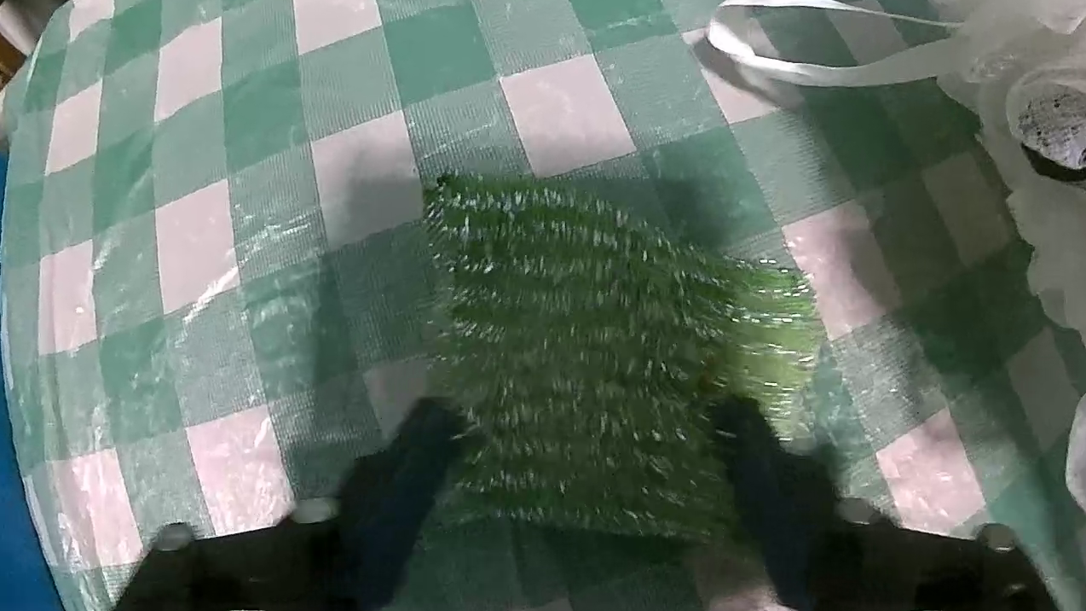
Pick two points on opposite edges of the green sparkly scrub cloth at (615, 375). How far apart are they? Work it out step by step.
Real size ≈ 7.7 cm
Edges: (604, 530), (628, 214)
Size in the image = √((628 - 604)² + (530 - 214)²) = 317 px
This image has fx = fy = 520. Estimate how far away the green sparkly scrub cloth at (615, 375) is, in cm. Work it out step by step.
Distance from the camera = focal length × real size / size in the image = 520 × 7.7 / 317 = 12.6 cm
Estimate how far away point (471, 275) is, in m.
0.124
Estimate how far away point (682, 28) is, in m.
0.150
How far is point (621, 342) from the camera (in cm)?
12.0
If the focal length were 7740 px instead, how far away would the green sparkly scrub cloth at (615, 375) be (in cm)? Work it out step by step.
Distance from the camera = focal length × real size / size in the image = 7740 × 7.7 / 317 = 188.0 cm
